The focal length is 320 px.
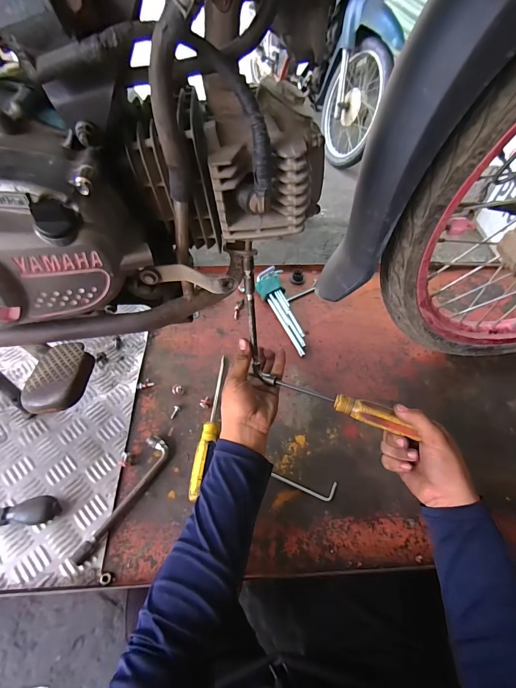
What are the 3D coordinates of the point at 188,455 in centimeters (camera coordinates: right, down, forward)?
(-10.5, 17.4, 48.3)

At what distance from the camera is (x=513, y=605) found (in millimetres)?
280

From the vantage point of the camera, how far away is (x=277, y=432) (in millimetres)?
509

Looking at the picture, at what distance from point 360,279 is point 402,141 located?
0.472 feet

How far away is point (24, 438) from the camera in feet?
1.655

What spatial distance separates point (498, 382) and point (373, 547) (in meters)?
0.383

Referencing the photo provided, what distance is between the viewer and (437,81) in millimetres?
269

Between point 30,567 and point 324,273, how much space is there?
21.37 inches

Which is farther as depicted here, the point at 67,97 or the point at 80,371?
the point at 67,97

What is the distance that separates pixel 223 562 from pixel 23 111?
439 millimetres

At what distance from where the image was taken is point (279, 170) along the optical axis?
0.297m

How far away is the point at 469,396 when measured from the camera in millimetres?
553

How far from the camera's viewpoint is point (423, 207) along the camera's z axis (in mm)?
360

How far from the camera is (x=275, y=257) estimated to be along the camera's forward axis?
1.462 m

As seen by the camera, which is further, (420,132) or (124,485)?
(124,485)

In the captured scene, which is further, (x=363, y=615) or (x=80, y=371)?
(x=363, y=615)

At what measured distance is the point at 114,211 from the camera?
0.295m

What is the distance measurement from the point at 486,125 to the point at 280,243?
3.861ft

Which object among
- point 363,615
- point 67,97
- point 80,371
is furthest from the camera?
point 363,615

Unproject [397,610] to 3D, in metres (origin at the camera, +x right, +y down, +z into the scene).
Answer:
(0.208, 0.398, 0.440)

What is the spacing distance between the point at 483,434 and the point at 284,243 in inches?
44.46

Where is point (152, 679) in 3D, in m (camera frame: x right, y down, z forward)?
(-0.089, 0.287, 0.251)

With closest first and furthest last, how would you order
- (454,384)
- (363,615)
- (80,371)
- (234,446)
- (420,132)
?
(80,371) < (420,132) < (234,446) < (363,615) < (454,384)
